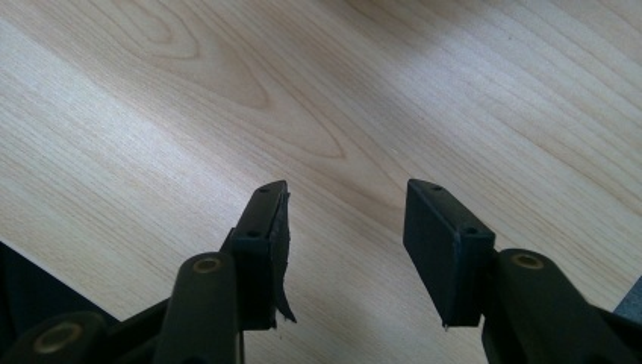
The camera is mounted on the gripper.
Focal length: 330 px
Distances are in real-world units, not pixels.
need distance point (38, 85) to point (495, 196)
Just about 20.6 cm.
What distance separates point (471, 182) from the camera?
14.5 cm or so.
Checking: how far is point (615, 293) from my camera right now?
14.9 cm, roughly.
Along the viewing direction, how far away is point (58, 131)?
Depth: 14.2 cm.
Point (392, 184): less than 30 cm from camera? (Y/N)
Y
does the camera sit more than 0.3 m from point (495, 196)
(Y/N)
N
